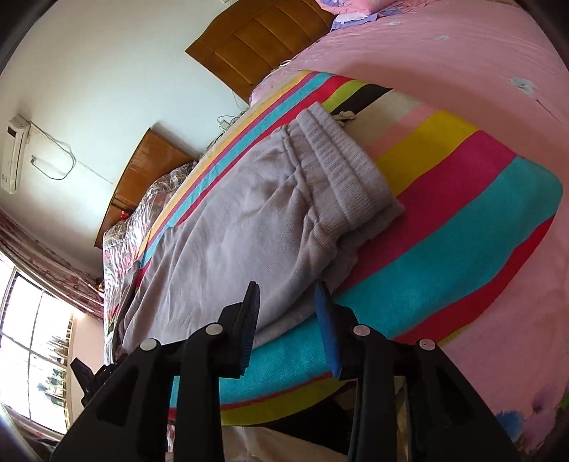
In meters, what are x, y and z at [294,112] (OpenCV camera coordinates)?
(0.015, -0.204, 0.321)

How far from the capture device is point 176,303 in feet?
0.894

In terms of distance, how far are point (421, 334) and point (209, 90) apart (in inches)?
68.01

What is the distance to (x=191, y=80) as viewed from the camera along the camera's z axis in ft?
3.827

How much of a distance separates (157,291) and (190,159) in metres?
1.491

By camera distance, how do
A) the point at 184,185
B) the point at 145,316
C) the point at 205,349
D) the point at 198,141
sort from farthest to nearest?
the point at 198,141 → the point at 184,185 → the point at 145,316 → the point at 205,349

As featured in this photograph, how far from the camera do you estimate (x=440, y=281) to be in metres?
0.107

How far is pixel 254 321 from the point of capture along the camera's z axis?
0.330 feet

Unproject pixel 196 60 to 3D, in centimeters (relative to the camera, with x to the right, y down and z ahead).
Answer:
(-58.7, -115.2, 100.6)

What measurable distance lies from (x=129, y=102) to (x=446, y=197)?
1.880 meters

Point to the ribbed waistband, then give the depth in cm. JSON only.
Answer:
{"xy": [341, 171], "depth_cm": 16.0}

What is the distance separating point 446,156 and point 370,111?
0.109 metres

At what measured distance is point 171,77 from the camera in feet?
3.596

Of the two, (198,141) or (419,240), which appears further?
(198,141)

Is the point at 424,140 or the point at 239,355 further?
the point at 424,140

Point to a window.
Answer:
[32, 352]

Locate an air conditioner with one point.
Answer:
(14, 153)

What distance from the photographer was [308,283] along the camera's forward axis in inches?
5.69

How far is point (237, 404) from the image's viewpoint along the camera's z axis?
15.5 cm

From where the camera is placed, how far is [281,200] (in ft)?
0.602
